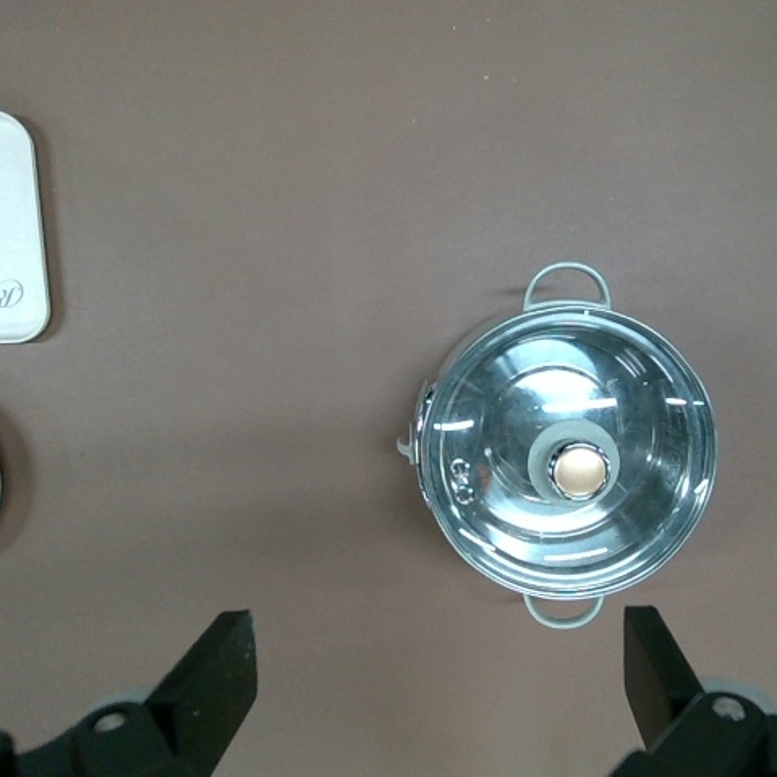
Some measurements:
Q1. if the hand moves 700 mm straight ahead, does it still fall short of the pot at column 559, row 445
A1. no

Q2. If the gripper were to line up with the pot, would it shift left or right?
A2. right

